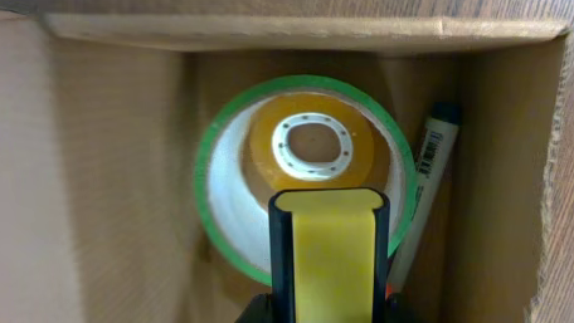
(1) How far is point (x=505, y=141) beyond point (x=327, y=23) as seen from the camera in cm?
Solution: 2.7 centimetres.
(2) Based on this photo, what's the distance between point (x=38, y=57) and point (x=573, y=292) in cm?
Solution: 25.9 centimetres.
(3) Point (x=327, y=23) is how far from point (x=321, y=150) in cm?
Solution: 10.4 centimetres.
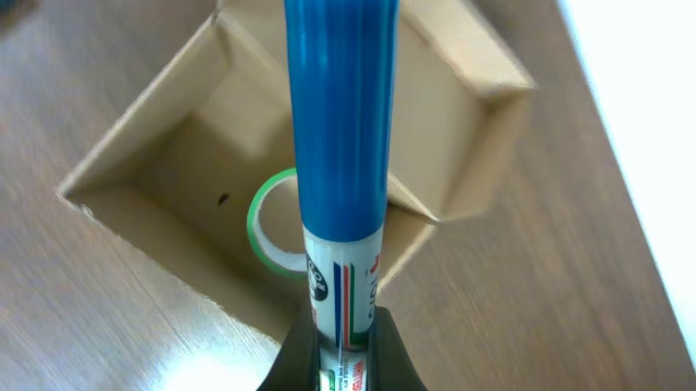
(4) Based on this photo, what's the distance between point (x=550, y=358) and point (x=651, y=355) in cm?
Solution: 15.5 centimetres.
(5) Point (x=556, y=341) is how far from point (x=647, y=347) in cm?
Solution: 14.2 centimetres.
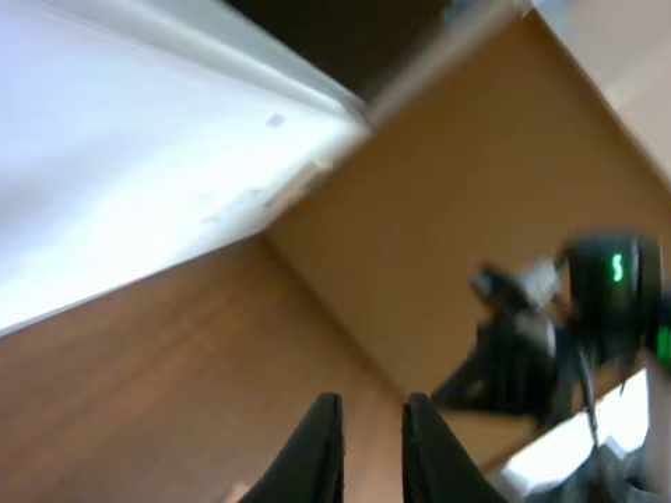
(6) Based on this photo, what's the distance between point (x=211, y=123) and point (x=281, y=74) in cm?
Solution: 8.2 centimetres.
(7) Point (x=501, y=301) is how far from point (x=256, y=338) in cm?
Solution: 54.7 centimetres.
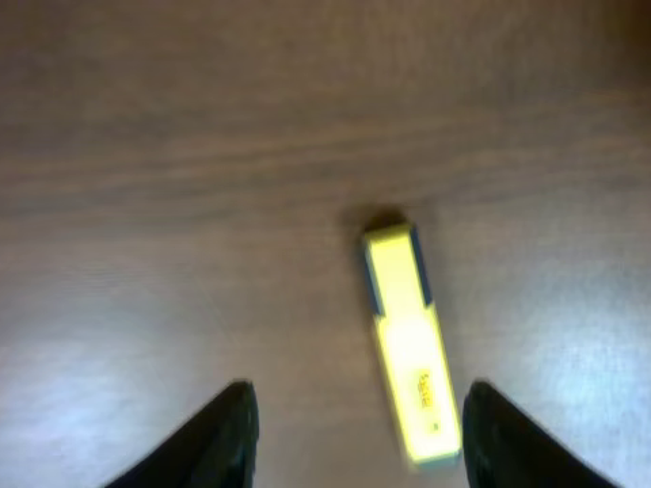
(8) Based on this photo, what's the distance between point (x=368, y=376) and point (x=469, y=86) in cm?
Solution: 12.7 centimetres.
(9) Point (x=170, y=25) is how far from point (x=71, y=244) in cm?
Solution: 9.2 centimetres.
